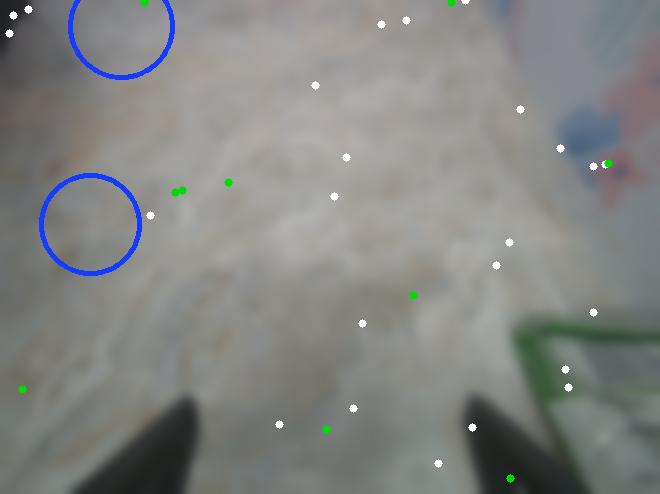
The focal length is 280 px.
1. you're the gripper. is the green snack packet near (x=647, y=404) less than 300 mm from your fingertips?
Yes
